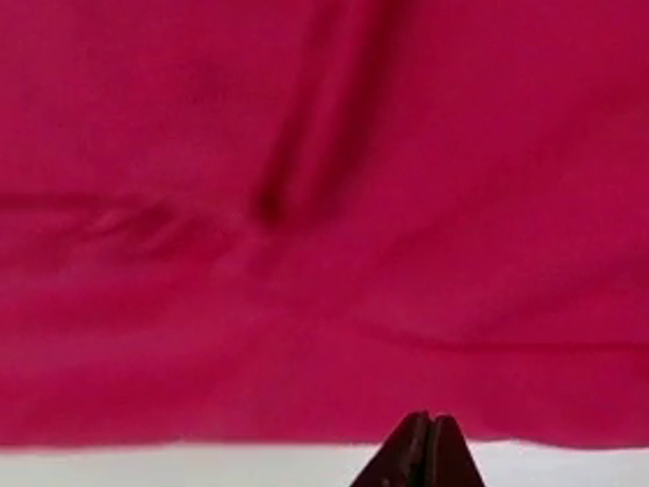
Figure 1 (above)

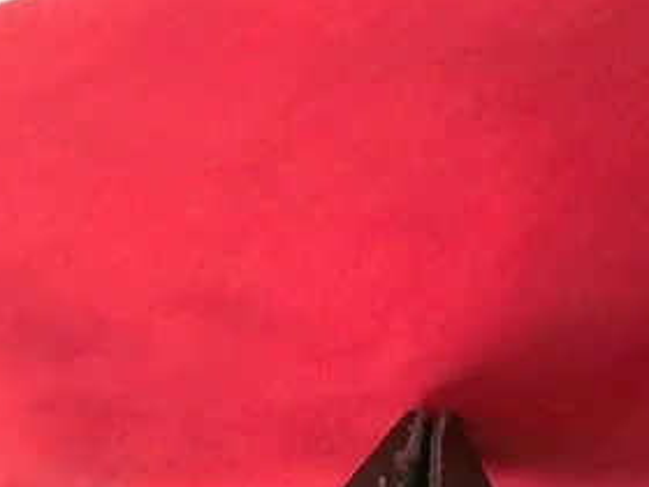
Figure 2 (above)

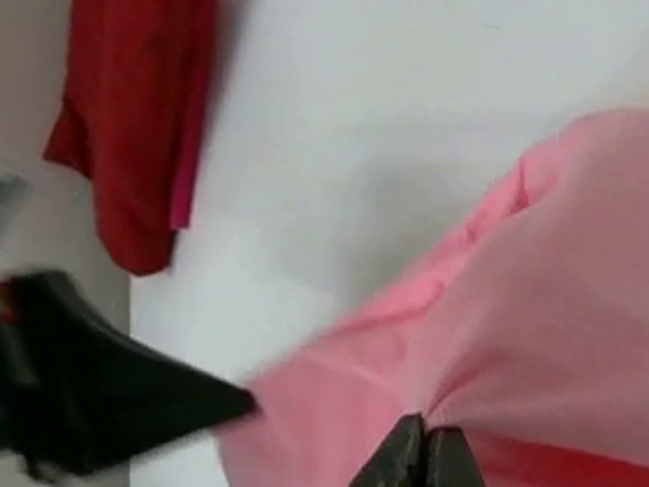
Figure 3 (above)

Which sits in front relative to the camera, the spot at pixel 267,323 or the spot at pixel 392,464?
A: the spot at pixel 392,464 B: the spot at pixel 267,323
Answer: A
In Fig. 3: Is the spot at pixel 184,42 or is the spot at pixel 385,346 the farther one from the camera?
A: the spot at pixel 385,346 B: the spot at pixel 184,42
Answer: B
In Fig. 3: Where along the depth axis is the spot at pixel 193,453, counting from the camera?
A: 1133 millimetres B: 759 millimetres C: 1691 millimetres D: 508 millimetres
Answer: B
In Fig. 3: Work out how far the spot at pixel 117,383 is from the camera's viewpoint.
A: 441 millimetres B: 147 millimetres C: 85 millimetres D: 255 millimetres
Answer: A
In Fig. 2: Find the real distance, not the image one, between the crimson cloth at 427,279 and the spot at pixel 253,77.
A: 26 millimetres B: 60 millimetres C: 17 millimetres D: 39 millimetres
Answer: D
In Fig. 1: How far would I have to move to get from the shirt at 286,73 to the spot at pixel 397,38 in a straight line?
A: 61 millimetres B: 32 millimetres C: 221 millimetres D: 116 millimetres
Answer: B
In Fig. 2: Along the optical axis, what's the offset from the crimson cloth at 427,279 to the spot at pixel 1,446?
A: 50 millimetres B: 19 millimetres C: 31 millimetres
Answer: A
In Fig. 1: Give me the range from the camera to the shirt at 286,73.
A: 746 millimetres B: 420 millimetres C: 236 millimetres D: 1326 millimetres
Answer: C
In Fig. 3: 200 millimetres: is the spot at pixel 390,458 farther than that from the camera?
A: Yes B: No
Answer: B
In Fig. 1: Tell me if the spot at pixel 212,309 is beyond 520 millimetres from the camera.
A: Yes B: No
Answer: B
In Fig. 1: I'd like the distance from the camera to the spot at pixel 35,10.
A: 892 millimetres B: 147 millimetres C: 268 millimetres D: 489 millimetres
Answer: C
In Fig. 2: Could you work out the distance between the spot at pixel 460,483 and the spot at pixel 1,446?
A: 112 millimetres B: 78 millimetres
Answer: A
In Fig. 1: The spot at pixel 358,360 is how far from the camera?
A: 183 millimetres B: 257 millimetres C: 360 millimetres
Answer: B
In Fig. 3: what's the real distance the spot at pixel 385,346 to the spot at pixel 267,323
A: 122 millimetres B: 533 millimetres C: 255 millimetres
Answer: C
